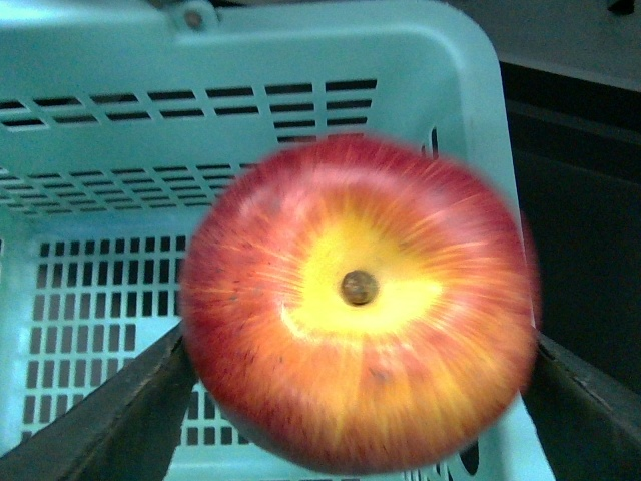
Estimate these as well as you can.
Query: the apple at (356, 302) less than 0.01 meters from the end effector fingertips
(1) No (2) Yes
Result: 1
